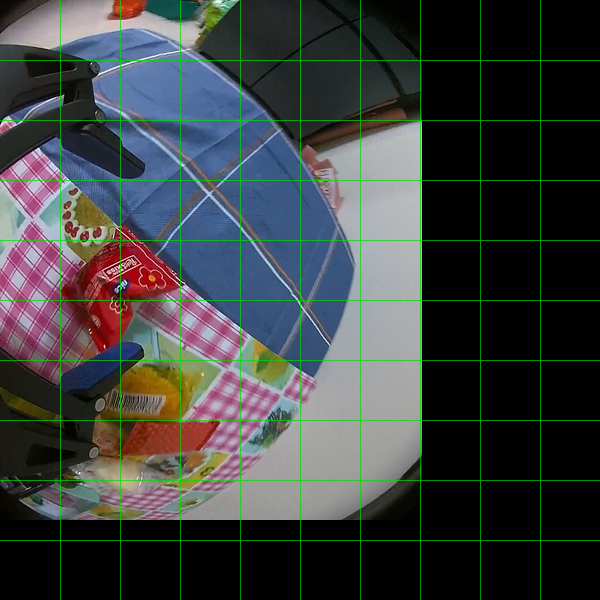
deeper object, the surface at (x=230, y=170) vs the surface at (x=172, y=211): the surface at (x=230, y=170)
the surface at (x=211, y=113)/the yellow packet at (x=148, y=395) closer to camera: the yellow packet at (x=148, y=395)
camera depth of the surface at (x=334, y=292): 0.316 metres
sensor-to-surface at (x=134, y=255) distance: 0.134 metres
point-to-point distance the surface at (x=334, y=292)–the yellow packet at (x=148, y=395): 0.359 metres
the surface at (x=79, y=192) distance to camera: 0.143 metres
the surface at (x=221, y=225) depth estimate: 0.204 metres
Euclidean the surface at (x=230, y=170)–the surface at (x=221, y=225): 0.067 metres
